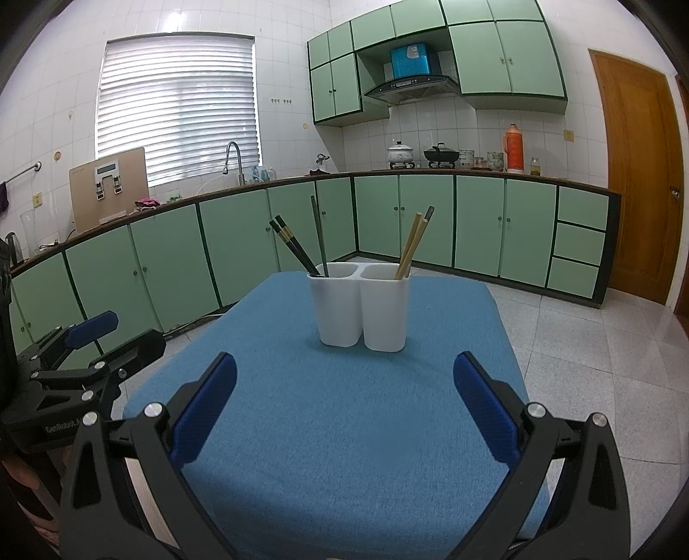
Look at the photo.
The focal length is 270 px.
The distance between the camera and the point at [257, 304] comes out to 0.59 m.
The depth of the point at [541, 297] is 1.44 m.
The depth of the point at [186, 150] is 1.57 m.
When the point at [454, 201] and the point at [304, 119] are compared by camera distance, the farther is the point at [304, 119].
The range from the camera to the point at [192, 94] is 1.44 m.
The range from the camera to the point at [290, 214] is 1.82 m.
